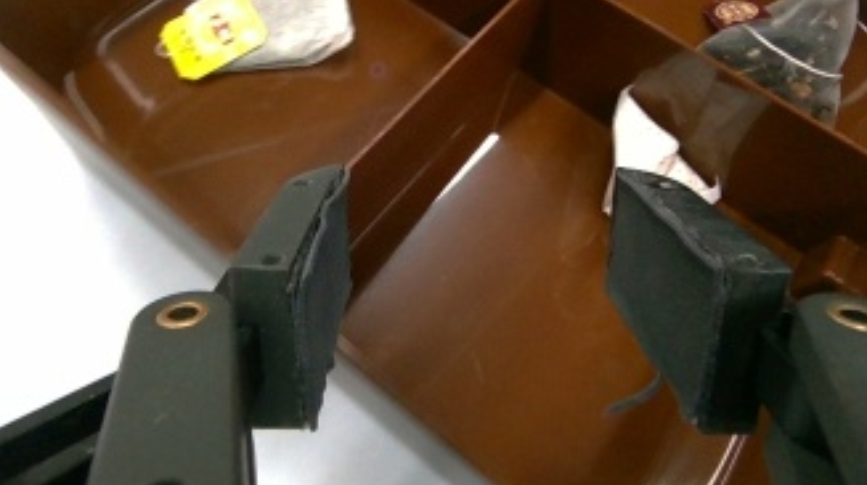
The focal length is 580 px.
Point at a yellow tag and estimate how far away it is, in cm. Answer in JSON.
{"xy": [216, 30], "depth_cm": 20.2}
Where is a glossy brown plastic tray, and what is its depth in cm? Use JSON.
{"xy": [510, 33], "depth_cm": 17.6}
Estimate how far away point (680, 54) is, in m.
0.17
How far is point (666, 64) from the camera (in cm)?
17.2
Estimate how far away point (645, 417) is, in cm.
16.3
